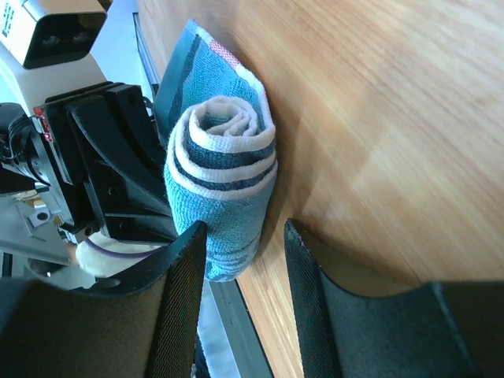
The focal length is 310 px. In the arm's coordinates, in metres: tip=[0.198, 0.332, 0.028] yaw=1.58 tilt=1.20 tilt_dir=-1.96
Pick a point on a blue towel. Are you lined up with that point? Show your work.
Blue towel: at (213, 114)
Where the gripper would land if it went straight down: (246, 229)
Gap right in the picture ≈ -0.020 m
Gap up in the picture ≈ 0.052 m
Picture right, in the arm's axes = (cos(yaw), sin(yaw)) = (cos(1.58), sin(1.58)) = (-0.009, 1.000)
Picture up, in the arm's axes = (-sin(yaw), cos(yaw)) = (-1.000, -0.009)
Move = gap right × picture right + gap up × picture up = -0.020 × (-0.009, 1.000) + 0.052 × (-1.000, -0.009) = (-0.052, -0.020) m
New position = tip + move = (0.198, 0.332) + (-0.052, -0.020) = (0.146, 0.312) m
Distance to move = √((-0.052)² + (-0.020)²) = 0.056 m
Lined up (within 0.02 m)? 0.056 ≥ 0.02, so no
